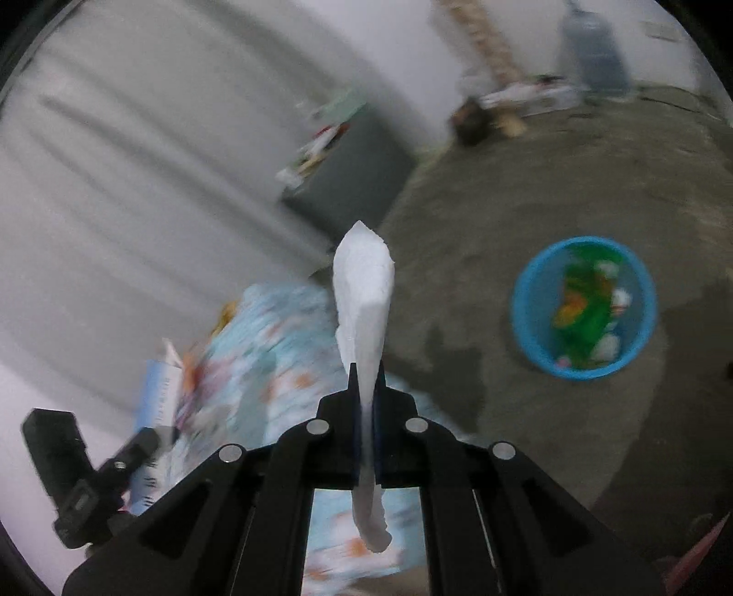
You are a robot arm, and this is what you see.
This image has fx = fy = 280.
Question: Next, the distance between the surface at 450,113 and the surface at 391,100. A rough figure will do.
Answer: 327 mm

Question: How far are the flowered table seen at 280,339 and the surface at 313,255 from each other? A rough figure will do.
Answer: 1028 mm

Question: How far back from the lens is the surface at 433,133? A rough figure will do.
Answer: 1164 mm

